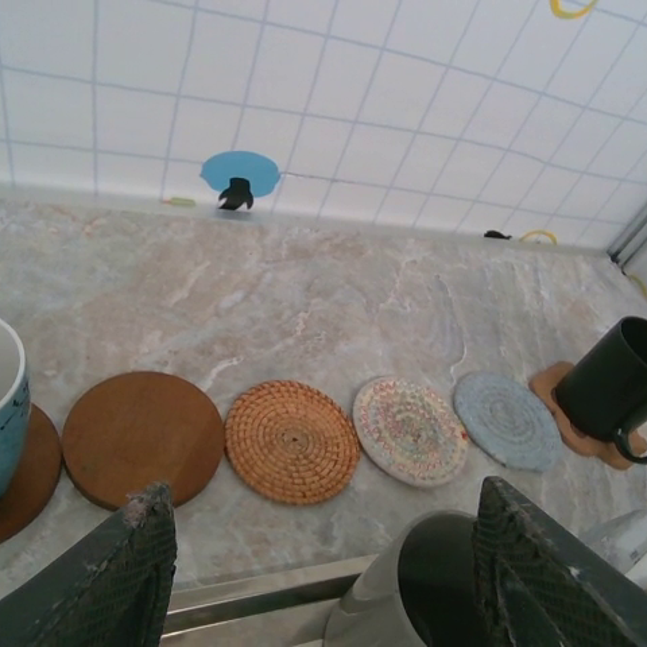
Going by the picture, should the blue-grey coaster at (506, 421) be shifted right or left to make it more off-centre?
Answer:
Right
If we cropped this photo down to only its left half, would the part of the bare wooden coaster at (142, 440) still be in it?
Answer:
Yes
